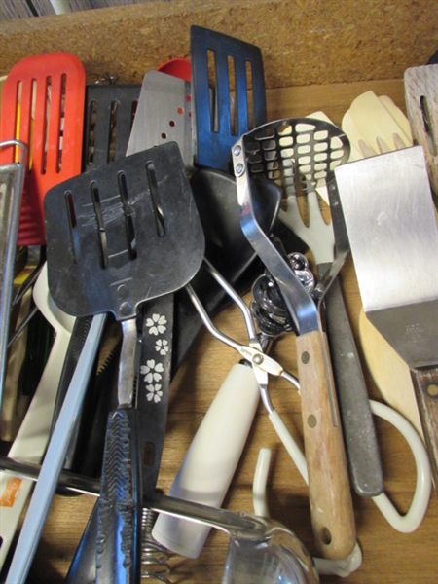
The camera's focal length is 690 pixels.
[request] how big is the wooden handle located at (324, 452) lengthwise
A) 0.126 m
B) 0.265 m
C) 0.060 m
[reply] A
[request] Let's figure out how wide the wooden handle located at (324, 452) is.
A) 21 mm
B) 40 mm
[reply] A
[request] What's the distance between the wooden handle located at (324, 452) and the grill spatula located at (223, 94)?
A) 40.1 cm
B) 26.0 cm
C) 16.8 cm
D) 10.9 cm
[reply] B
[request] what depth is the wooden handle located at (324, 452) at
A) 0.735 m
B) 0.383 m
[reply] B
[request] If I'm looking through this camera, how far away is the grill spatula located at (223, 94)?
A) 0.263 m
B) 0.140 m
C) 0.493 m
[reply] C
